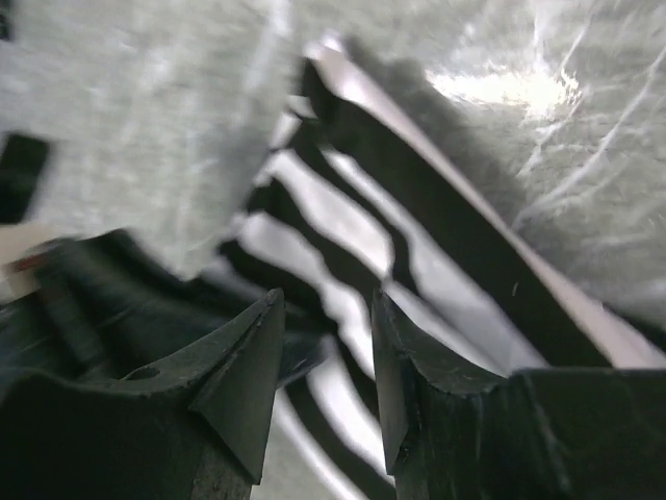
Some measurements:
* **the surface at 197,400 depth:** 6.4 centimetres.
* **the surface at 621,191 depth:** 13.1 centimetres.
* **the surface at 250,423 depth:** 9.8 centimetres.
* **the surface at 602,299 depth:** 14.2 centimetres.
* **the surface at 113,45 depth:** 28.6 centimetres.
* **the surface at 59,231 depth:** 43.6 centimetres.
